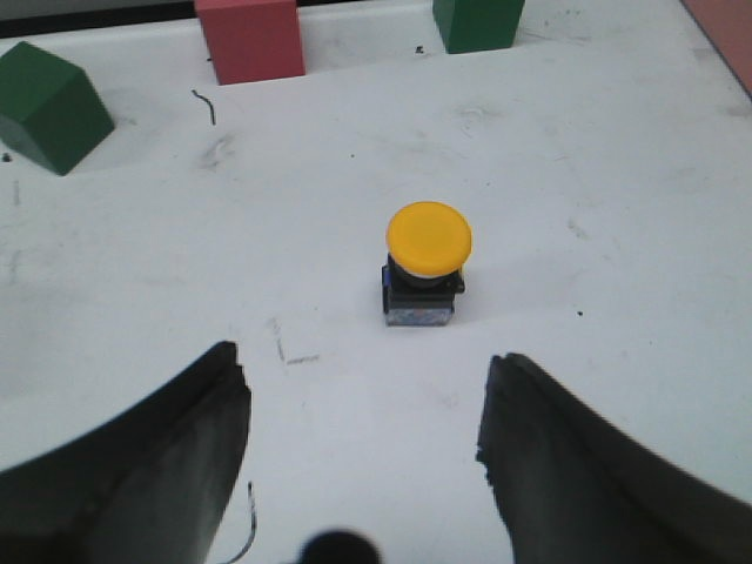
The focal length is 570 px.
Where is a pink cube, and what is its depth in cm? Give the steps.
Position in the image: (252, 35)
Opposite edges: (207, 43), (299, 31)
Span in the image = √((299 - 207)² + (43 - 31)²) = 93 px
Actual span ≈ 5.8 cm
Distance from the camera = focal length × actual span / span in the image = 570 × 5.8 / 93 = 35.5 cm
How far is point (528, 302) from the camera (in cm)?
32.2
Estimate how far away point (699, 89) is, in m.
0.403
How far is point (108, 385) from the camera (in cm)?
29.4
